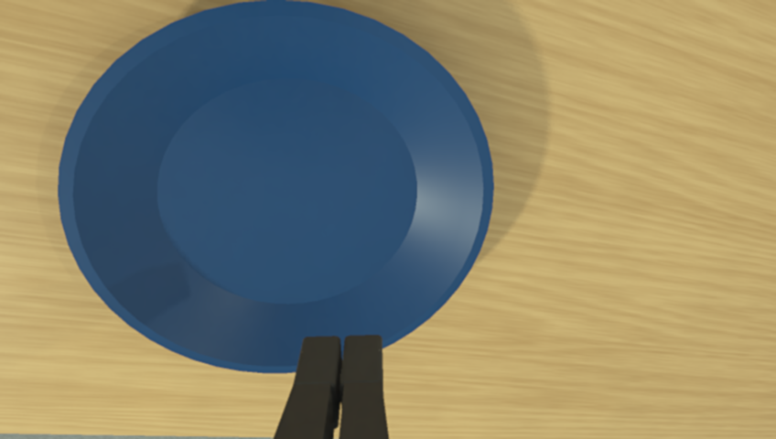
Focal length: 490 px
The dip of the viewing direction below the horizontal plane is 57°.
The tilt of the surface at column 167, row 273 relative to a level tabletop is 34°.
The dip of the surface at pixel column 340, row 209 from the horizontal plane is 0°.
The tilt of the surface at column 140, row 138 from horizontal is 34°.
